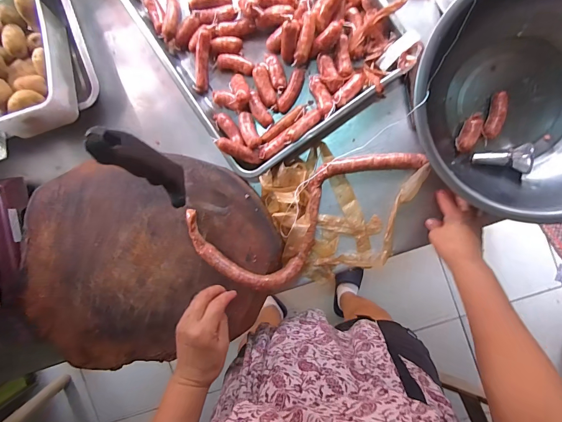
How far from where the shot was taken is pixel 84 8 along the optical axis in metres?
0.66

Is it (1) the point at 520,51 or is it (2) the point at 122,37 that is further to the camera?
(2) the point at 122,37

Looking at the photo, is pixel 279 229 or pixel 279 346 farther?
pixel 279 229

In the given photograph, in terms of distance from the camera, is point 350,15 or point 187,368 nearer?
point 187,368

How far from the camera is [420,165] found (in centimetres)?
57.4

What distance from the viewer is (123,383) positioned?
1.47 metres

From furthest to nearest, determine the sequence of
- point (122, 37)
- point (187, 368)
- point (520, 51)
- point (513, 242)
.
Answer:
point (513, 242), point (122, 37), point (520, 51), point (187, 368)

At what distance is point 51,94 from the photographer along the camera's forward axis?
0.54 m

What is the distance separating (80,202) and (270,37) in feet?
1.50

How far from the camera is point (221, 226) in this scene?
556 millimetres

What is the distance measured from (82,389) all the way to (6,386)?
10.56 inches

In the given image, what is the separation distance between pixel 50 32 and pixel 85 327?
0.53 m

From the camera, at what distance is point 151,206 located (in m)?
0.56

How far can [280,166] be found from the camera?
0.60m

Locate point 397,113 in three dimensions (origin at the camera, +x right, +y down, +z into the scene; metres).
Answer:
(0.221, -0.185, 0.599)

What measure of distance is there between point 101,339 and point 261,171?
0.42m

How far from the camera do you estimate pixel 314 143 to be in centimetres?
62.5

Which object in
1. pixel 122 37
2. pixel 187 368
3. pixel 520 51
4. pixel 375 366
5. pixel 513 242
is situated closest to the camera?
pixel 187 368

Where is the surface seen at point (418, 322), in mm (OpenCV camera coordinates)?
(529, 424, 1227)

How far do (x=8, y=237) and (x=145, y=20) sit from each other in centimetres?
49.2

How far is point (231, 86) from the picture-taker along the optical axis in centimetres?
61.1

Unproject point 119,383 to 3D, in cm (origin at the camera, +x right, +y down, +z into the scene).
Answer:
(-72.5, 77.1, 145.9)

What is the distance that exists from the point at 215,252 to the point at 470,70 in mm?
547
